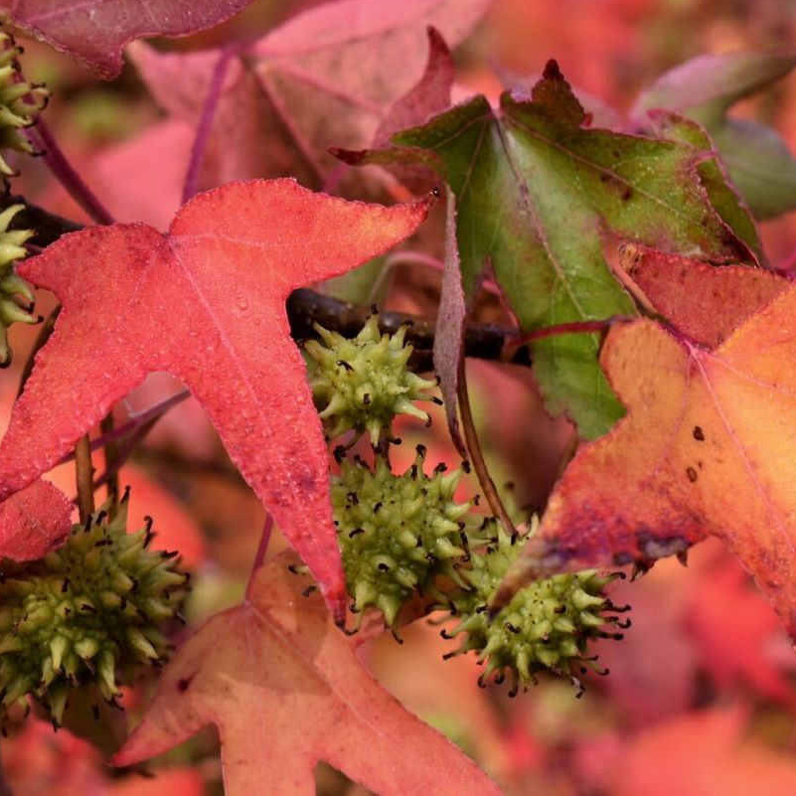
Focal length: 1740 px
I want to know how far the orange leaf at (202, 341) is from the camera.
A: 6.7 centimetres B: 22.6 centimetres C: 3.7 centimetres D: 12.3 centimetres

B

Work out how far the green leaf at (565, 221) is from the camera's viewpoint.
A: 16.0 centimetres B: 25.5 centimetres

B

